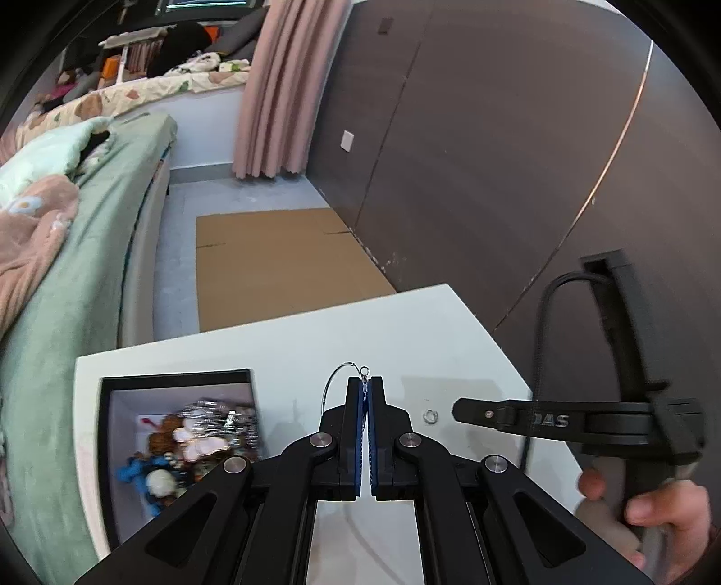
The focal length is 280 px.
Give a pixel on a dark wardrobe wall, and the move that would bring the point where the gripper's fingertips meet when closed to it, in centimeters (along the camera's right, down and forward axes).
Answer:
[496, 158], offset (33.9, -42.8, 43.3)

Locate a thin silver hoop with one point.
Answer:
(335,376)

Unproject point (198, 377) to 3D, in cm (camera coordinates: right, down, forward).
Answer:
(-9.6, 3.8, 14.0)

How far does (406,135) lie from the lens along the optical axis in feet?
2.638

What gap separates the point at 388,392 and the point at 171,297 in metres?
0.809

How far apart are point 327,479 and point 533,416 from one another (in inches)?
4.06

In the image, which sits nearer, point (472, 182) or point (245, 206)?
point (472, 182)

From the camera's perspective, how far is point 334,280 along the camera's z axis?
3.206ft

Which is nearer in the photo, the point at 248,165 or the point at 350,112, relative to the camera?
the point at 350,112

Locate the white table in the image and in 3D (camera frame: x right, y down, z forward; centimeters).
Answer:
(271,351), at (-7.9, 3.3, 22.9)

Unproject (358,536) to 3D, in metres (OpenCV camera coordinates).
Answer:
(-0.003, 0.153, 0.146)

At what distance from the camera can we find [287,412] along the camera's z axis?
0.647ft

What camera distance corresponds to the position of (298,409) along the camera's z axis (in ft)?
0.661

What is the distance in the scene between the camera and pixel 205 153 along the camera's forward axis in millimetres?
1164

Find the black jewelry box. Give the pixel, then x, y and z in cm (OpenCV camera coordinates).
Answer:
[177,380], at (-11.0, 4.0, 13.5)

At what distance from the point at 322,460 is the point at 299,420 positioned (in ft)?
0.443

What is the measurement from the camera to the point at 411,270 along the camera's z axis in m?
0.932

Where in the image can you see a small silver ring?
[431, 416]

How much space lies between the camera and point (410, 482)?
0.212 ft

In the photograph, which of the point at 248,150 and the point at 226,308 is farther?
the point at 248,150

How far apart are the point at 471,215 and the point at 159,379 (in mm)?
754

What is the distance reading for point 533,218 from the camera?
52.8 cm
